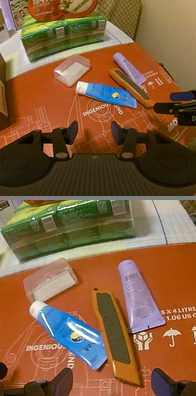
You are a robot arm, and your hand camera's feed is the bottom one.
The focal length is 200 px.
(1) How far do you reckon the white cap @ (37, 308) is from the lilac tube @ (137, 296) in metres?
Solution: About 0.143 metres apart.
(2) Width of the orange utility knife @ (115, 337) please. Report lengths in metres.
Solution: I'd estimate 0.031 metres.
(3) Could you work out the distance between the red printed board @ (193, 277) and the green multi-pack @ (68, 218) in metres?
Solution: 0.239 metres or so.
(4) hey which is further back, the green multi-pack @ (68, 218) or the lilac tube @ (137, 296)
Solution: It's the green multi-pack.
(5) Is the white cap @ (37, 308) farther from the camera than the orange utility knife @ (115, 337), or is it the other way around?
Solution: The white cap is the more distant one.
